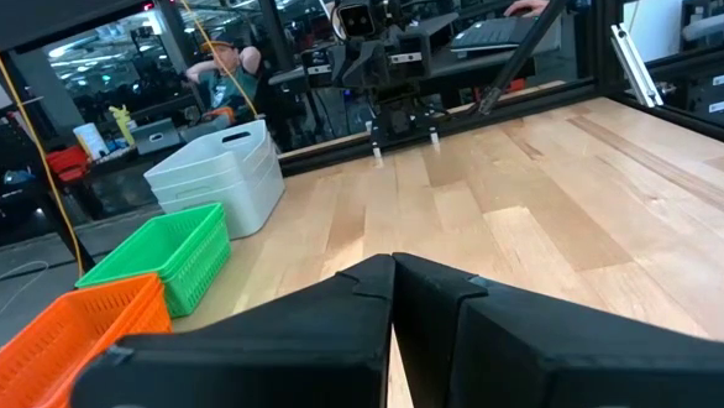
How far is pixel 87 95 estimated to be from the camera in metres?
2.649

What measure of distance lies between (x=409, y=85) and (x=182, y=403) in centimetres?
71.8

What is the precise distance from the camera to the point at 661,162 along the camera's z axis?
0.444 m

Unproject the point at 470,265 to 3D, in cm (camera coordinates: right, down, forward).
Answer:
(10.3, 5.8, 38.2)

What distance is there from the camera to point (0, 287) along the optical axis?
2295mm

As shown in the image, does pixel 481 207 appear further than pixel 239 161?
No

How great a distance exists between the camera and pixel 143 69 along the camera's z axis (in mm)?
2656

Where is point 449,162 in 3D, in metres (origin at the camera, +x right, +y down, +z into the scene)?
(0.134, -0.064, 0.619)

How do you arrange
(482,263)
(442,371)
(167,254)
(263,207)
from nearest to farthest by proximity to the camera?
(442,371)
(482,263)
(167,254)
(263,207)

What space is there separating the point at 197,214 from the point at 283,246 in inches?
5.22

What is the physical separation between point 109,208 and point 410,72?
320.6cm

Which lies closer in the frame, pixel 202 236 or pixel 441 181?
pixel 202 236

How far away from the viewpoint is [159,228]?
0.552 metres

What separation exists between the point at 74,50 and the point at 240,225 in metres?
2.806

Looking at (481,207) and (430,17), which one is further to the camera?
(430,17)

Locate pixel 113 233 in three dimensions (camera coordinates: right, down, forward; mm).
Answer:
(-1653, 192, 2609)

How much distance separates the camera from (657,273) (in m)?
0.307

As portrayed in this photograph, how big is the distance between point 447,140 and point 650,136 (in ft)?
0.969

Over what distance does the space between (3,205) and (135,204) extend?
1.339m

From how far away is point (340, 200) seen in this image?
609 mm

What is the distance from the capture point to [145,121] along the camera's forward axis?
186.0 centimetres

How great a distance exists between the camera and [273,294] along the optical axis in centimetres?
43.3

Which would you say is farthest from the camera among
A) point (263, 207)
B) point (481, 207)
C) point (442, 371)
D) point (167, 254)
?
point (263, 207)
